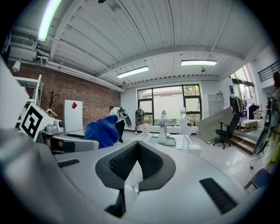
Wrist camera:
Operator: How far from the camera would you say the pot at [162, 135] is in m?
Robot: 0.76 m
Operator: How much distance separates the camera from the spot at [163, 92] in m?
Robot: 3.58 m
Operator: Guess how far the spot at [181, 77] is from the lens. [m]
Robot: 2.80 m
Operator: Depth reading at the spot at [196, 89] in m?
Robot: 2.82 m
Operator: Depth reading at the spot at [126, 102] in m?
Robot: 4.15 m
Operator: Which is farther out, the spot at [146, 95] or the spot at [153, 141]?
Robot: the spot at [146, 95]
